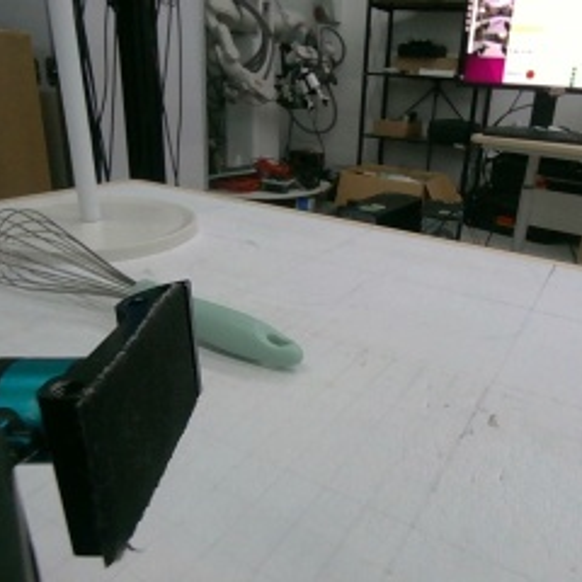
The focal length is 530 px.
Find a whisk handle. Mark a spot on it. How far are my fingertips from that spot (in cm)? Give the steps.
Where the fingertips would meet: pixel (380, 321), depth ≈ 11.2 cm
Whisk handle: pixel (231, 331), depth ≈ 31.3 cm
Forward = object depth - fingertip depth = 31.3 - 11.2 = 20.1 cm
Right of the fingertips ≈ -7.3 cm
Down from the fingertips ≈ 1.8 cm
Total distance = √(forward² + right² + down²) = √(20.1² + (-7.3)² + 1.8²) = 21.5 cm
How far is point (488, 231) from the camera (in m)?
2.887
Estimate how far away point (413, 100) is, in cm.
317.9
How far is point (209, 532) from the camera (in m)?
0.198
